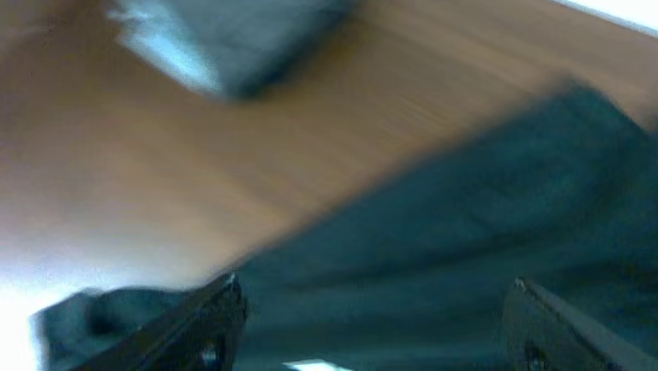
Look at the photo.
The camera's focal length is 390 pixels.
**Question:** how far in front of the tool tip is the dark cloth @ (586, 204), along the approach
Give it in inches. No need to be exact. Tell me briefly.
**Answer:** Estimated 10in.

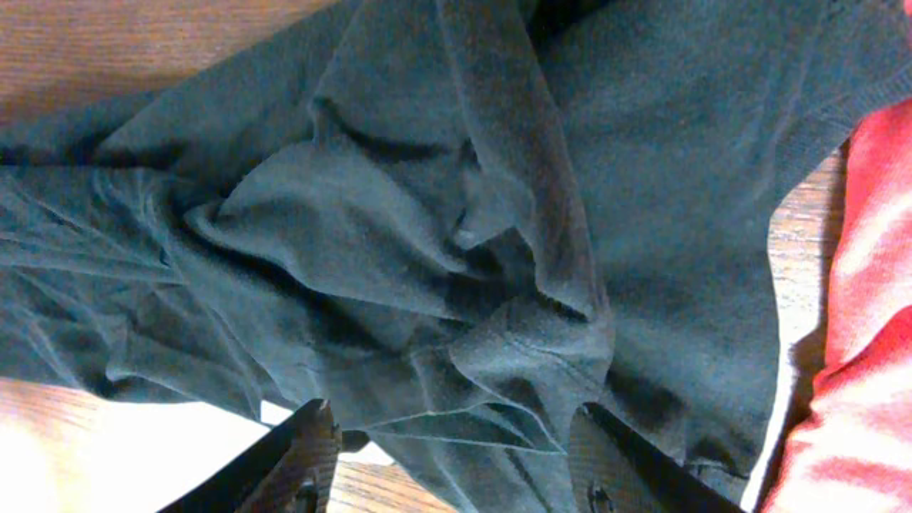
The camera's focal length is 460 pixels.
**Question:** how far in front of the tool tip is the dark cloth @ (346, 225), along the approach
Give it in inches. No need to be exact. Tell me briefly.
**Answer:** Estimated 3in.

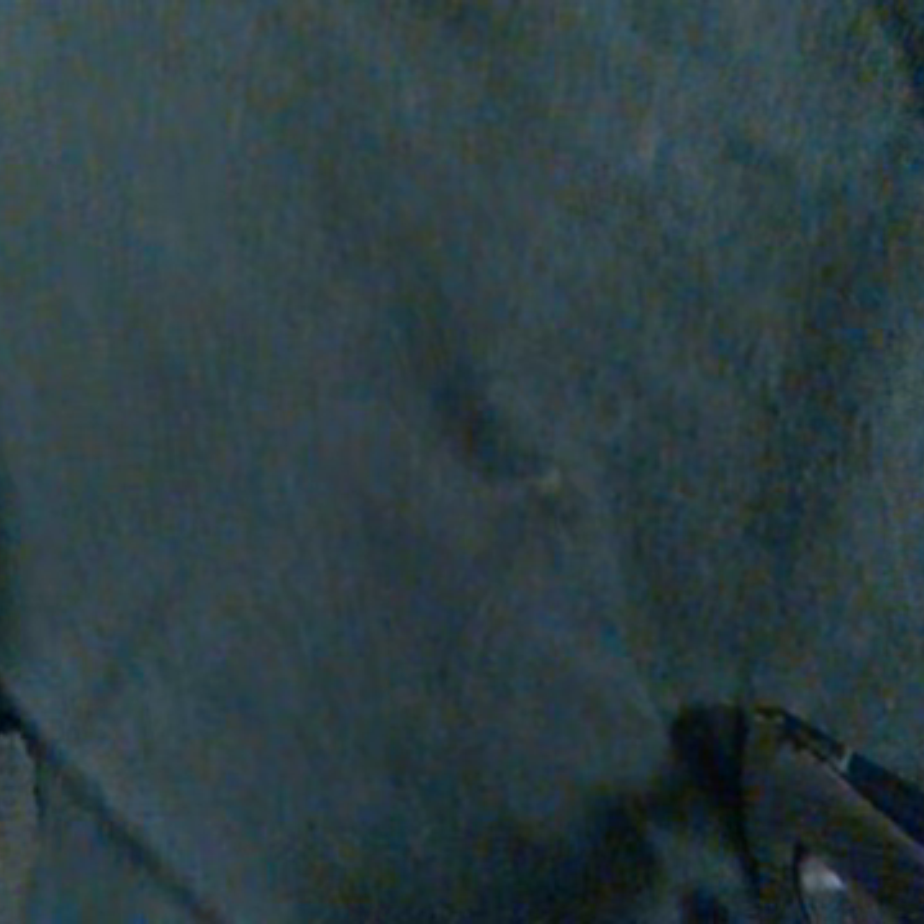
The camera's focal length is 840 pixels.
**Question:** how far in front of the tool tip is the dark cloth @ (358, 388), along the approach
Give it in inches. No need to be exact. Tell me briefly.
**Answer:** Estimated 1in.

